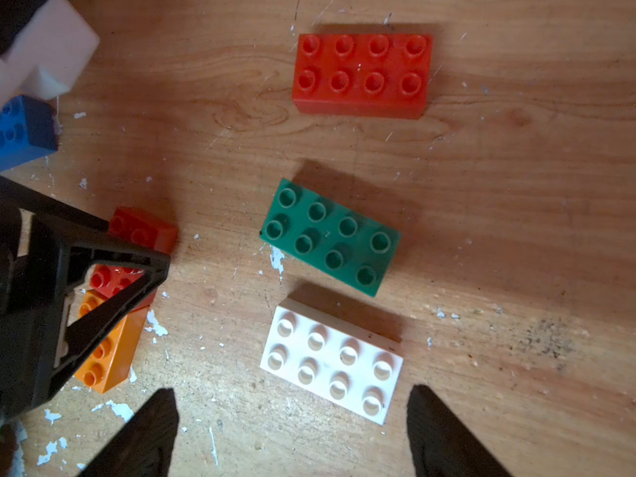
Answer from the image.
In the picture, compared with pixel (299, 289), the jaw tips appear lower.
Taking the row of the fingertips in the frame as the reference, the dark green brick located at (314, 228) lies above it.
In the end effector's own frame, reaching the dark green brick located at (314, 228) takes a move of 0.9 cm right, 1.4 cm up and 7.9 cm forward.
